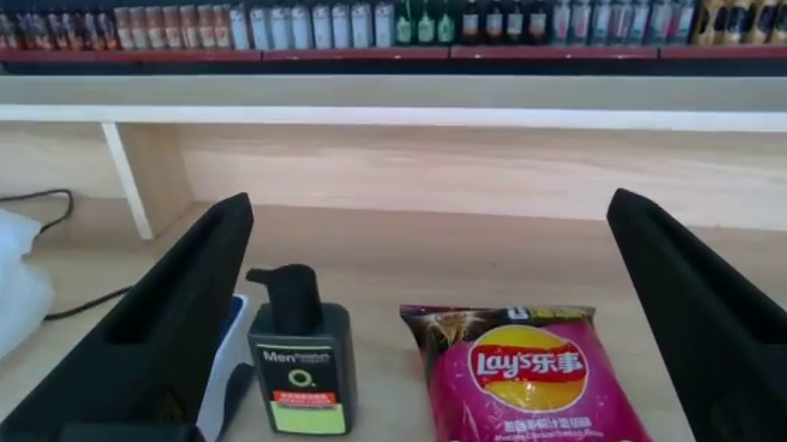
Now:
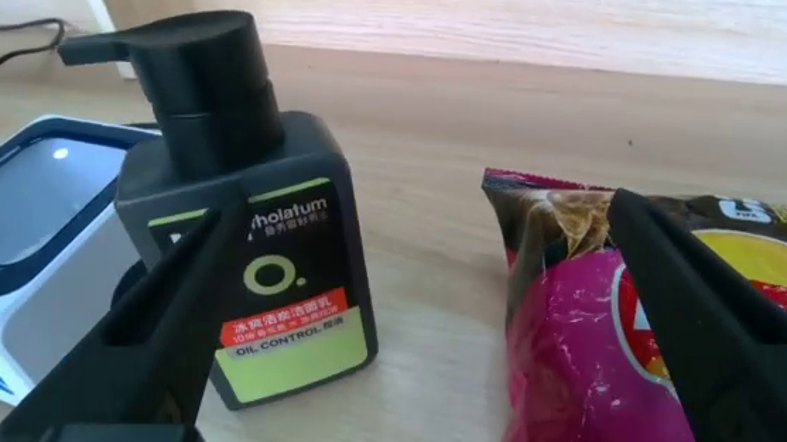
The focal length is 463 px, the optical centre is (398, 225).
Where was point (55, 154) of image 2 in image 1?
hidden
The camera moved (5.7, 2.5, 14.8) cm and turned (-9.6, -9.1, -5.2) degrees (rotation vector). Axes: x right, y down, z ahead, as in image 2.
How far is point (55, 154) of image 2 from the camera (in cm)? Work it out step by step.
Match in image 1: hidden, so can't triangulate
Depth by eye ≈ 19.6 cm
